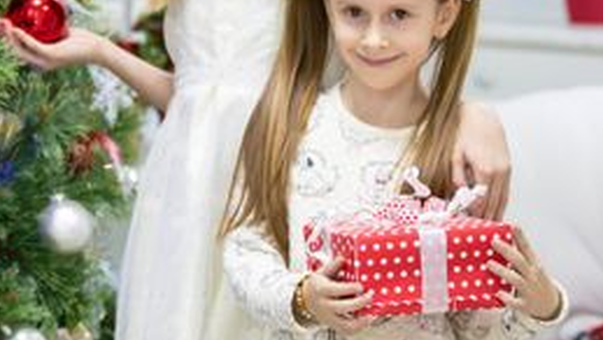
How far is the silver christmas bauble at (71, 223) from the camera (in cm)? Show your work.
Edges: (62, 194), (62, 253)
Real size ≈ 8.4 cm
Apparent size = 253 − 194 = 59 px
Focal length ≈ 1480 px
Depth = focal length × real size ÷ apparent size = 1480 × 8.4 ÷ 59 = 210.7 cm
